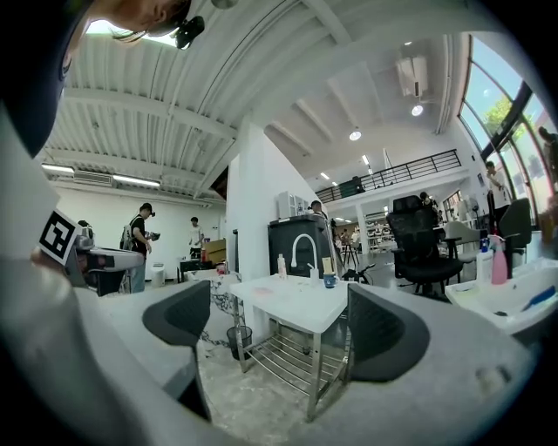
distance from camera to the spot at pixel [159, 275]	270.7 cm
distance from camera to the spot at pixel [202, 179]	284.8 cm
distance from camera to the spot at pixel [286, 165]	333.9 cm
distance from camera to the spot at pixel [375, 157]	507.5 cm
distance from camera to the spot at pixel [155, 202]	328.8 cm
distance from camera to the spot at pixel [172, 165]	240.8 cm
